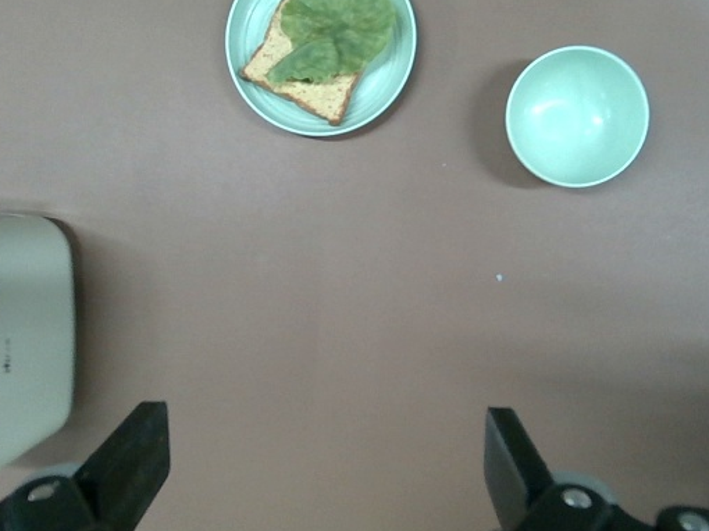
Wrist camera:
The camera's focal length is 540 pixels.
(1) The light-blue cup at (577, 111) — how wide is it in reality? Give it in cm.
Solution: That'd be about 13.4 centimeters.
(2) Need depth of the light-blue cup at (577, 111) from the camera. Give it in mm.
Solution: That's 554 millimeters.
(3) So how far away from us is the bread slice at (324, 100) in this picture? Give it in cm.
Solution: About 55.6 centimeters from the camera.
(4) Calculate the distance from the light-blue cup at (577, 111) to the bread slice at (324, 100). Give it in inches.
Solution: Just about 10.3 inches.
